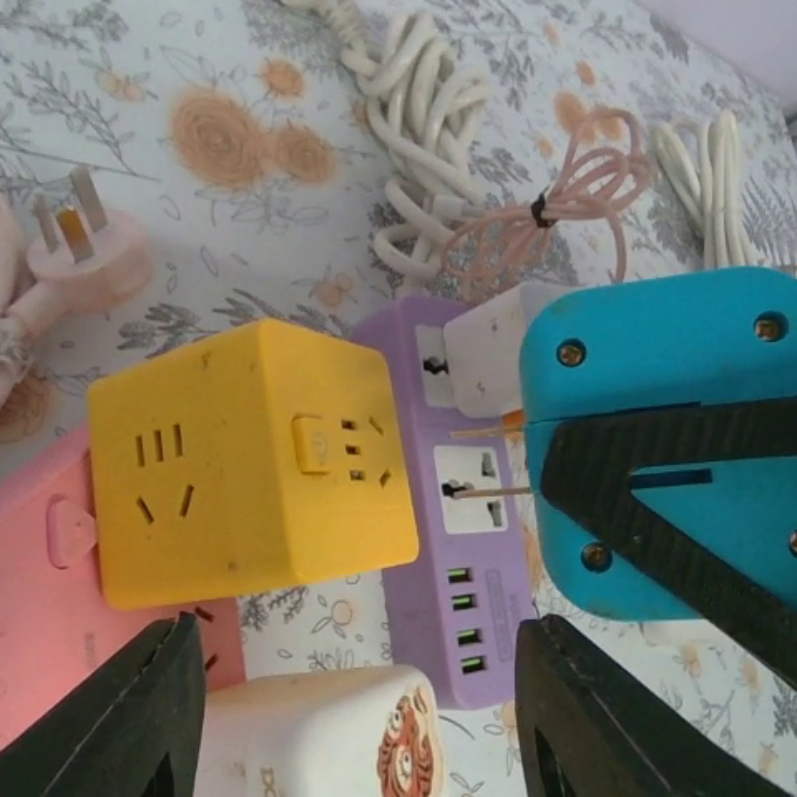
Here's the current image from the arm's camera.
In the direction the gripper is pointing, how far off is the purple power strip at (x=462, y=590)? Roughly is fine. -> The purple power strip: 137 mm.
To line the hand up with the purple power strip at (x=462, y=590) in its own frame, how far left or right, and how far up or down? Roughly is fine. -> Go 39 mm to the right and 103 mm down.
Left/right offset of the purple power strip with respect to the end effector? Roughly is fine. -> 39 mm to the right or so.
